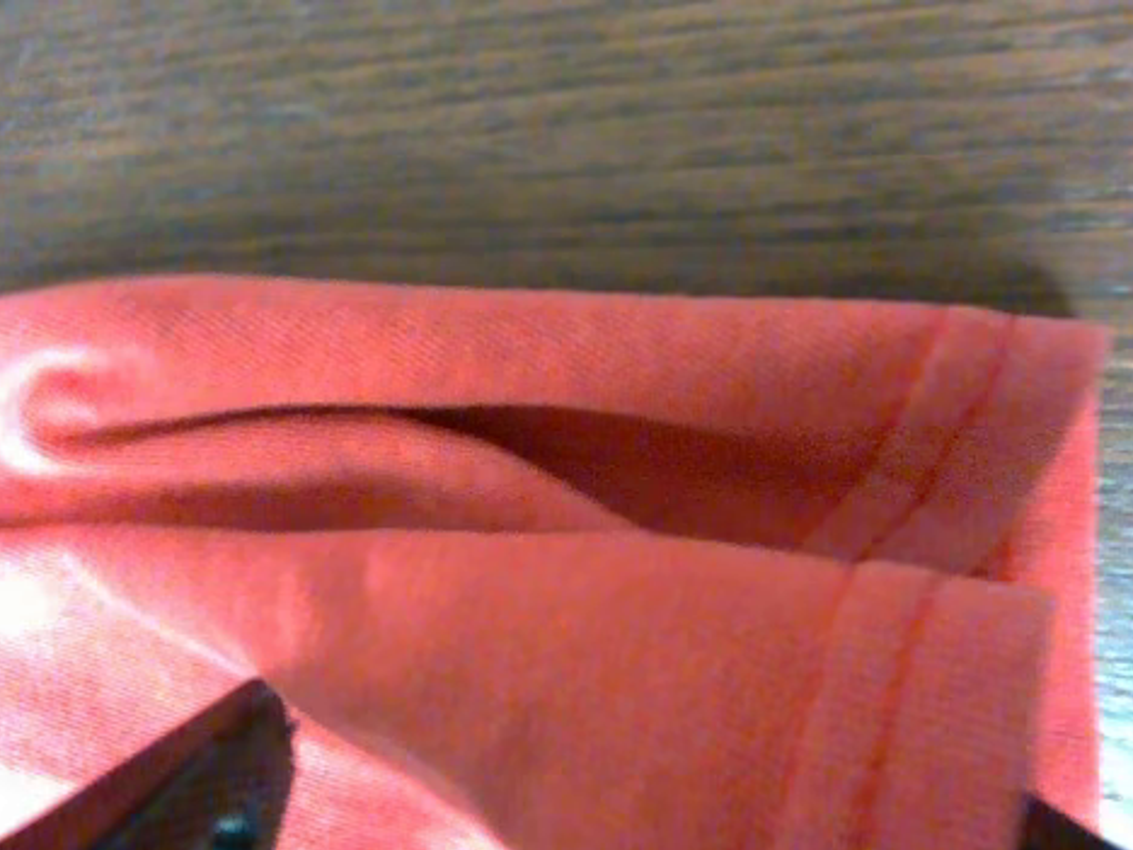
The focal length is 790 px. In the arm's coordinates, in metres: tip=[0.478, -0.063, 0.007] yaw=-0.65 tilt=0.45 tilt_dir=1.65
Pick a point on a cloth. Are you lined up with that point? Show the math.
Cloth: pixel (635, 555)
Spot straight below the gripper: (552, 721)
Gap right in the picture: about 0.010 m
Gap up in the picture: about 0.023 m
Picture right, in the arm's axes = (cos(yaw), sin(yaw)) = (cos(-0.65), sin(-0.65)) = (0.796, -0.605)
Picture up, in the arm's axes = (-sin(yaw), cos(yaw)) = (0.605, 0.796)
Move = gap right * picture right + gap up * picture up = 0.010 * (0.796, -0.605) + 0.023 * (0.605, 0.796) = (0.022, 0.012) m
New position = tip + move = (0.478, -0.063) + (0.022, 0.012) = (0.500, -0.051) m
Length of the move = sqrt(0.022^2 + 0.012^2) = 0.025 m
Lined up (within 0.02 m)? 0.025 >= 0.02, so no
